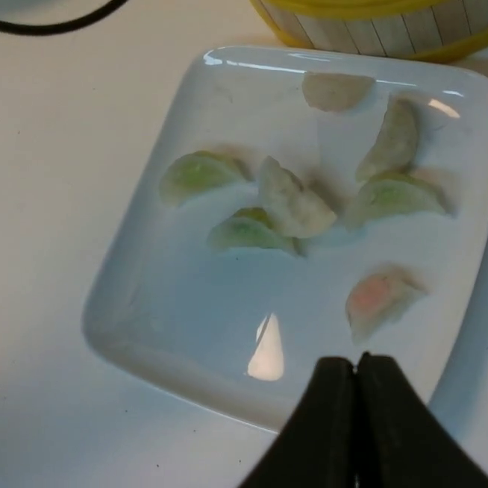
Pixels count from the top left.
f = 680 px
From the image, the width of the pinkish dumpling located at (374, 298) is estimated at 3 centimetres.
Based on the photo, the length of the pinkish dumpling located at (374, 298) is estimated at 4 centimetres.
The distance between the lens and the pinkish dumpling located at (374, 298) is 39 centimetres.
